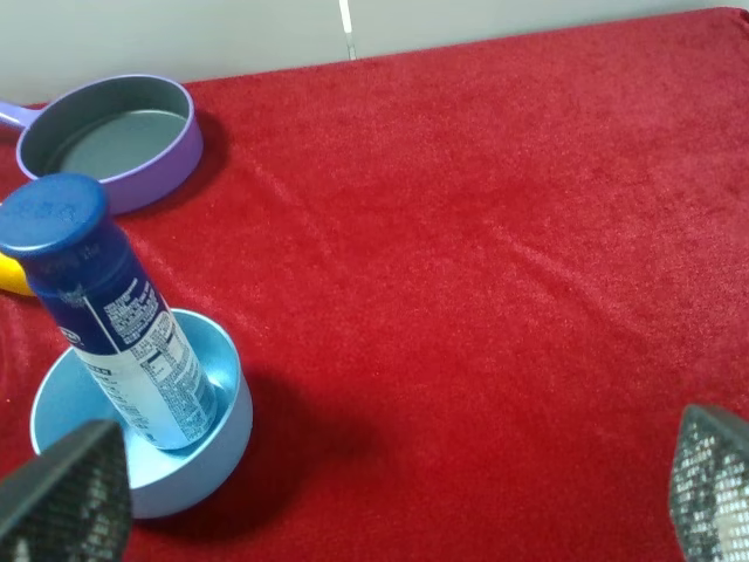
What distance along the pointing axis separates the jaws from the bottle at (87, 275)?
Roughly 18.2 cm ahead of the tips.
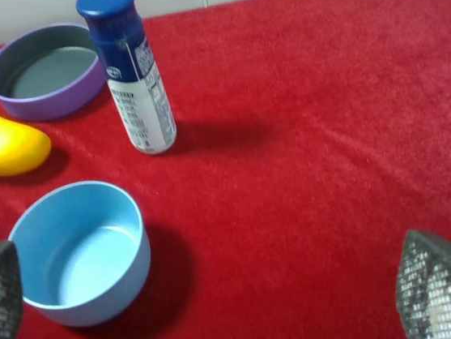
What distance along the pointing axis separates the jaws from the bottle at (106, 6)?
Roughly 30.1 cm ahead of the tips.
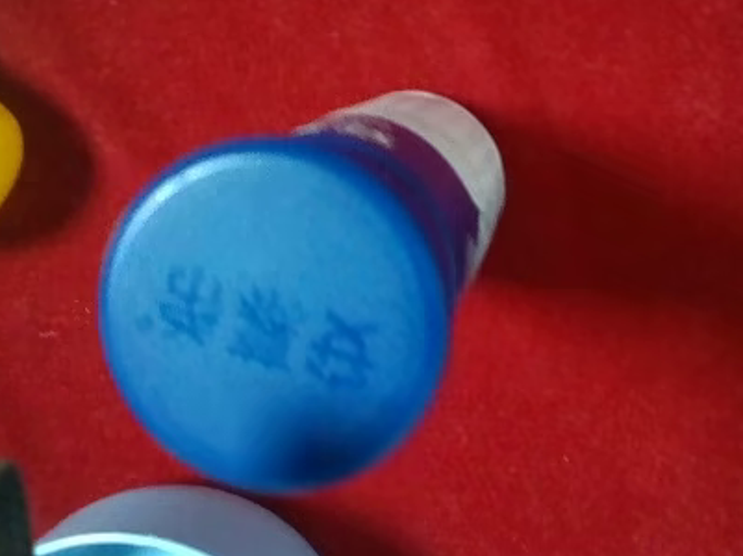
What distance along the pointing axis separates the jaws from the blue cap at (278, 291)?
Roughly 4.0 cm ahead of the tips.
